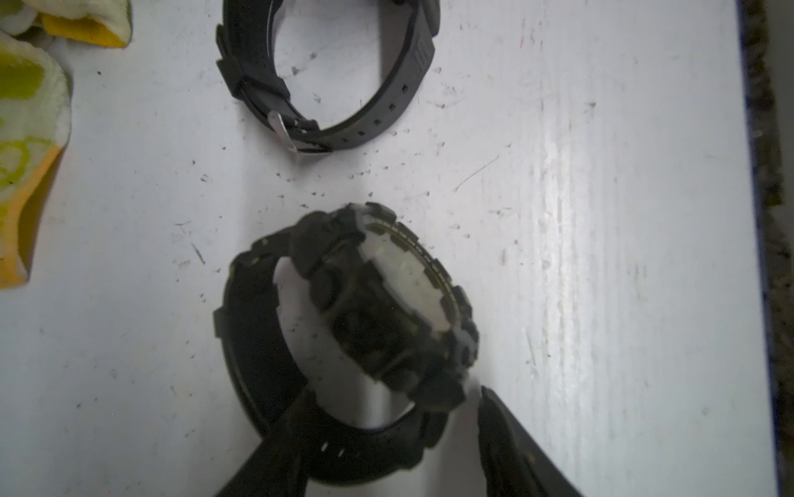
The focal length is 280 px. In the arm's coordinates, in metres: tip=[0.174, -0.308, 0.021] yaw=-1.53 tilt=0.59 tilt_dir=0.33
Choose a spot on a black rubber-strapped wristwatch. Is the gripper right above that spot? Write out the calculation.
Black rubber-strapped wristwatch: pixel (246, 66)
Where the gripper would land: (401, 385)
Offset right in the picture ≈ -0.054 m
Offset up in the picture ≈ 0.112 m
Picture right, in the arm's axes = (cos(yaw), sin(yaw)) = (cos(-1.53), sin(-1.53)) = (0.041, -0.999)
Picture up, in the arm's axes = (-sin(yaw), cos(yaw)) = (0.999, 0.041)
Move = offset right · picture right + offset up · picture up = -0.054 · (0.041, -0.999) + 0.112 · (0.999, 0.041) = (0.110, 0.059) m
New position = tip + move = (0.174, -0.308) + (0.110, 0.059) = (0.284, -0.249) m
Distance to move = √(0.110² + 0.059²) = 0.125 m
Lined up (within 0.02 m)? 0.125 ≥ 0.02, so no
